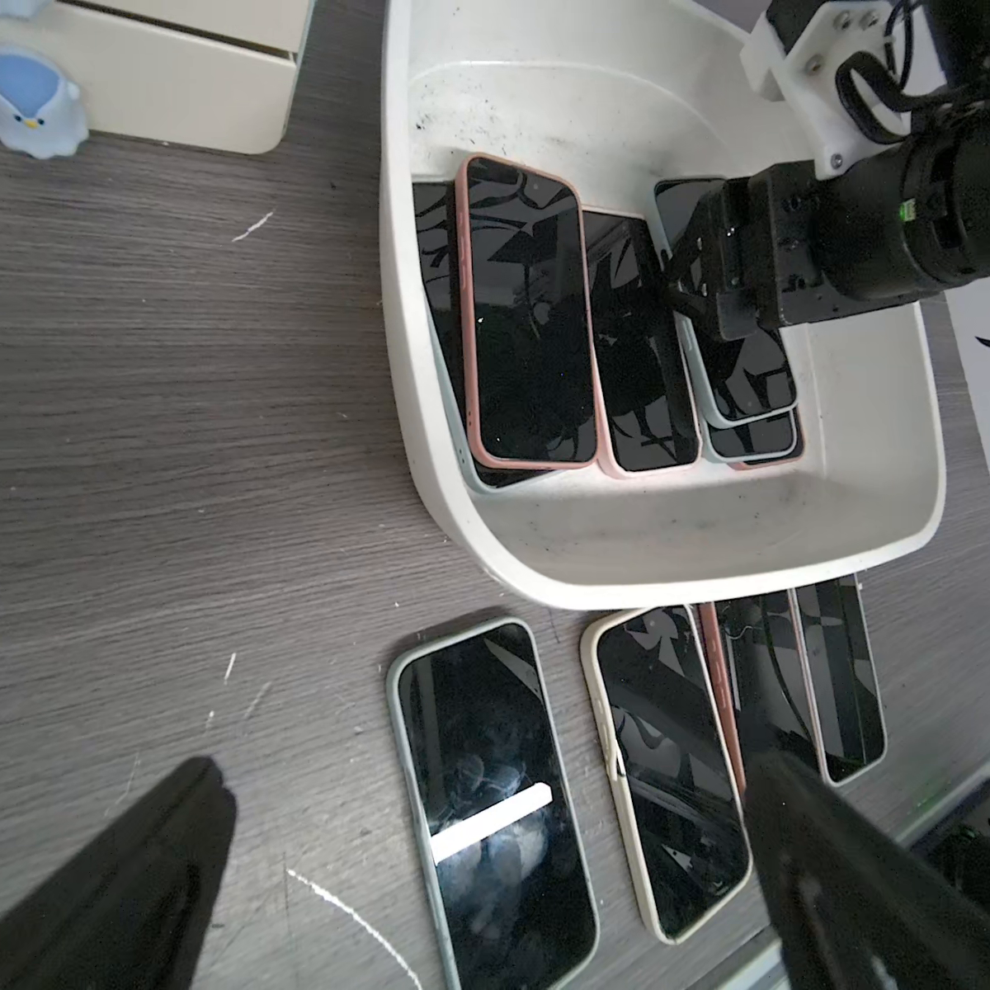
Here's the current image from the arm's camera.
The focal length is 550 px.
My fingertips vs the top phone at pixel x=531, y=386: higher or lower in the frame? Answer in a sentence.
In the frame, the fingertips appear lower than the top phone at pixel x=531, y=386.
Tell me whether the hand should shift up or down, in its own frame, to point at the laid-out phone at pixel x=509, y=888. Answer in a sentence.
In the tool frame, the vertical direction toward the laid-out phone at pixel x=509, y=888 is down.
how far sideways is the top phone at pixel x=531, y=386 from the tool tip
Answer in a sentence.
The left/right gap between the gripper fingers and the top phone at pixel x=531, y=386 measures 2.8 centimeters right.
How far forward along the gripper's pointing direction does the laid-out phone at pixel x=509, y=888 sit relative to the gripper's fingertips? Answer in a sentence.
The remaining forward travel before the fingers are even with the laid-out phone at pixel x=509, y=888 is 7.9 centimeters.
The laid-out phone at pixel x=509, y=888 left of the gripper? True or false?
false
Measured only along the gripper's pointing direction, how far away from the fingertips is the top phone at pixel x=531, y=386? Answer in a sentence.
In the gripper's forward direction, the gap from the tips to the top phone at pixel x=531, y=386 measures 20.1 centimeters.
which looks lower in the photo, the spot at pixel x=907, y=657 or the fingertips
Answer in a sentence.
The fingertips are lower in the photo.
